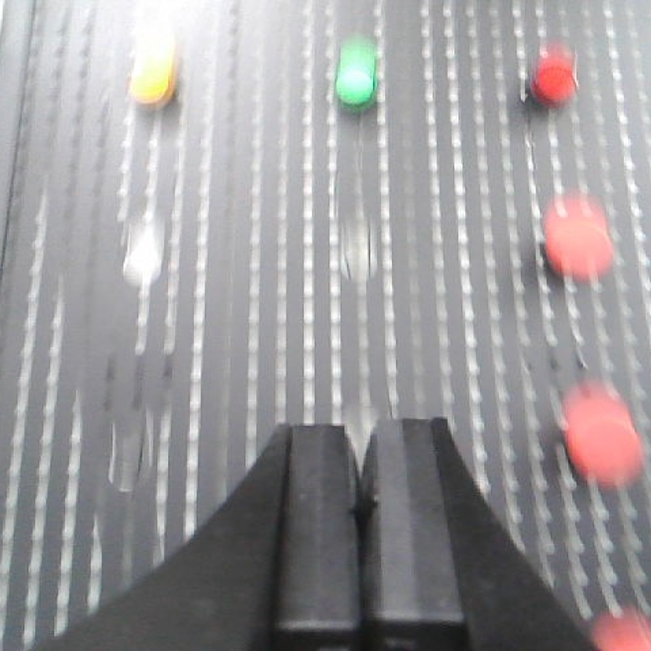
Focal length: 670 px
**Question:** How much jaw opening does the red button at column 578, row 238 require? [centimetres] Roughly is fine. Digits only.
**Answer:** 3

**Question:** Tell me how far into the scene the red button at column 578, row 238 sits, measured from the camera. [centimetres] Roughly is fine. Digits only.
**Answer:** 37

